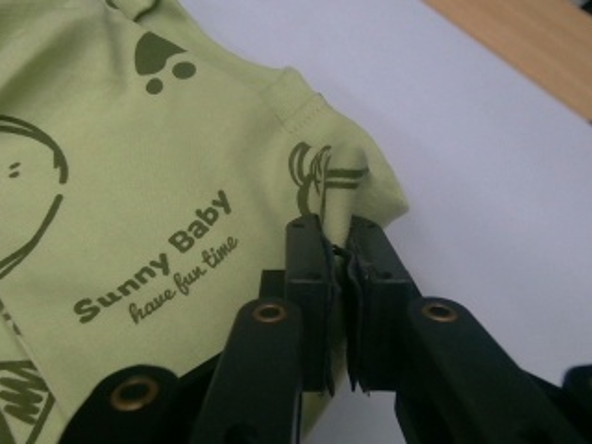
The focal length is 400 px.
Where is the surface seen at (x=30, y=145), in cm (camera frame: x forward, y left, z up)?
(10.1, 6.7, 1.9)

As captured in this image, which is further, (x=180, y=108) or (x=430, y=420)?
(x=180, y=108)

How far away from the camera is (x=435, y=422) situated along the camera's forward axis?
61mm

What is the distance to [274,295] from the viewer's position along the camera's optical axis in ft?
0.265

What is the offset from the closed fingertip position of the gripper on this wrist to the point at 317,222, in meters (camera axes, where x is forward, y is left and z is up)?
(-0.014, 0.003, 0.006)

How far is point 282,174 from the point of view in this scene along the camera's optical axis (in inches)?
4.60

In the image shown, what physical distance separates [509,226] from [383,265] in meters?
0.087

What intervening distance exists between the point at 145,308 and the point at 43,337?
23 millimetres

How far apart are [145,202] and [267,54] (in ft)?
0.315

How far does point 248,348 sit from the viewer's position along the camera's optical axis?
61mm

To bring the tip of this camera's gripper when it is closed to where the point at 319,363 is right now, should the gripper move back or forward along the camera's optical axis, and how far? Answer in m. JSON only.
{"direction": "back", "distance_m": 0.037}

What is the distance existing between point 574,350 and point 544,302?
1.6cm

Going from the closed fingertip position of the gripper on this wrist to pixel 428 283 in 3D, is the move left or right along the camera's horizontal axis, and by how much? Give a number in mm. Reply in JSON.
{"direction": "right", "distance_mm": 34}

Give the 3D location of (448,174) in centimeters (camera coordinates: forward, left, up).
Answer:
(15.0, -5.7, 1.8)

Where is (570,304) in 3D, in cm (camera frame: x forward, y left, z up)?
(13.4, -9.2, -2.8)

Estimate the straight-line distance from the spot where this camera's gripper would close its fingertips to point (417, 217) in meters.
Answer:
0.045

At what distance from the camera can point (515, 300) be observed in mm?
133

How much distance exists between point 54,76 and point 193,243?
0.064m

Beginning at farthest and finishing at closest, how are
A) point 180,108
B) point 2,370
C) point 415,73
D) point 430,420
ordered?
point 415,73 → point 180,108 → point 2,370 → point 430,420

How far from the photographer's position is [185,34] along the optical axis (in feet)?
0.525

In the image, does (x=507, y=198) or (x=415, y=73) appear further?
(x=415, y=73)

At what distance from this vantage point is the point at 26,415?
0.086 metres

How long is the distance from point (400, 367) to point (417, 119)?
113 mm

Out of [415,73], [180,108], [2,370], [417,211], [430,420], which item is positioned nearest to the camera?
[430,420]

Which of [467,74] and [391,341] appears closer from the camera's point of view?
[391,341]

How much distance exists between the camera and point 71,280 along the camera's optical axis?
91 millimetres

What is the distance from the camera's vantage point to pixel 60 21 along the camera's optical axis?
4.59 inches
